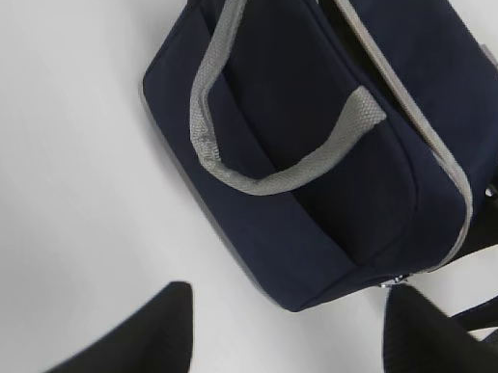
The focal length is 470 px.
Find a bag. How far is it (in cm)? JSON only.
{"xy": [337, 127], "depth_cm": 24.9}
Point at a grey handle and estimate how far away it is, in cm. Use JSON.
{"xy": [360, 114], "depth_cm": 23.5}
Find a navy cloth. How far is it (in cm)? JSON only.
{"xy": [379, 219], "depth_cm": 26.8}
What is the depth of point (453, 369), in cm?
8.1
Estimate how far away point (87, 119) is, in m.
0.423
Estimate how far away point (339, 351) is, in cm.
40.2
